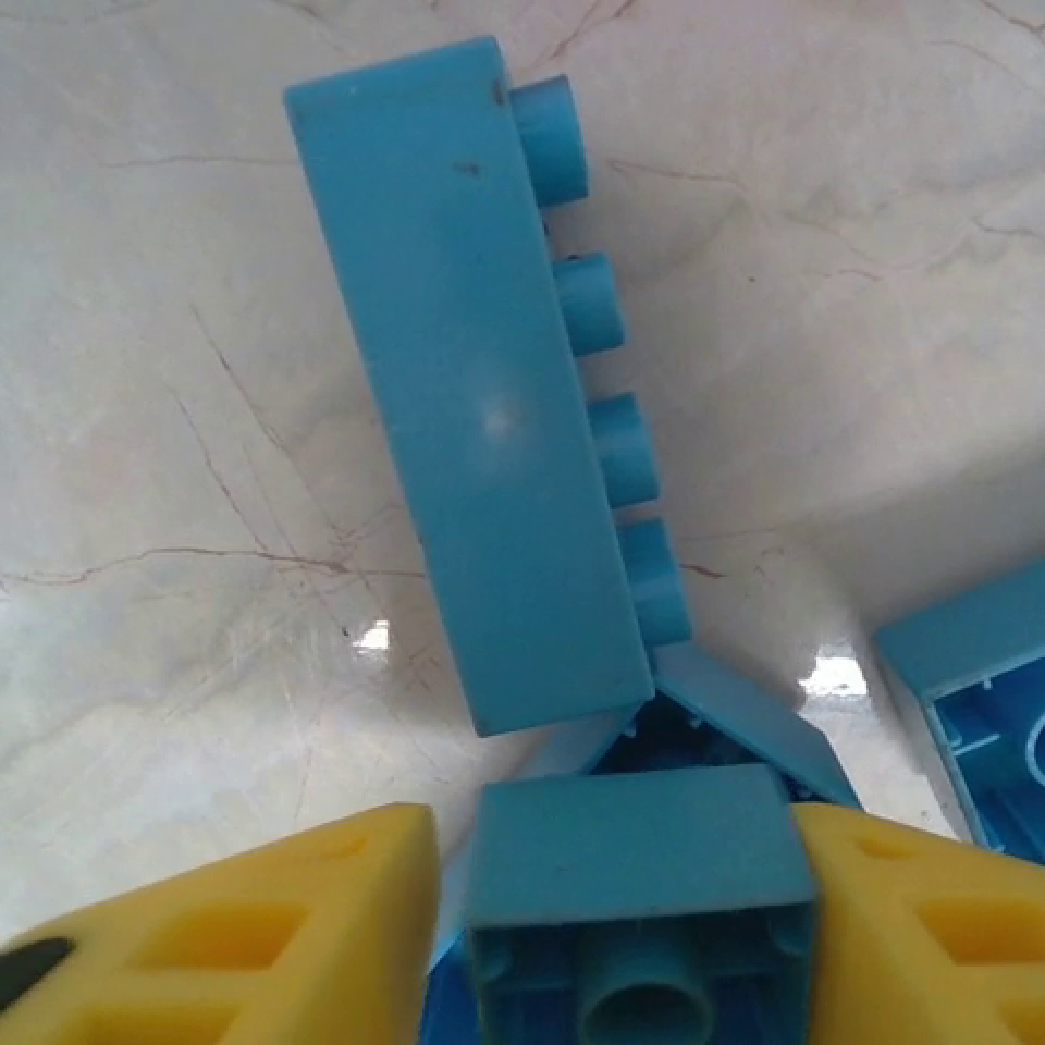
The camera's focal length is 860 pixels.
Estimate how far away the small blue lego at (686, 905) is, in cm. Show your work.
True size ≈ 3.1 cm
Opposite edges: (466, 905), (813, 905)
Apparent size = 813 - 466 = 347 px
Depth = focal length · true size / apparent size = 860 · 3.1 / 347 = 7.7 cm
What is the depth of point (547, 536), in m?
0.082
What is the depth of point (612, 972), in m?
0.071
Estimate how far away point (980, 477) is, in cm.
11.3
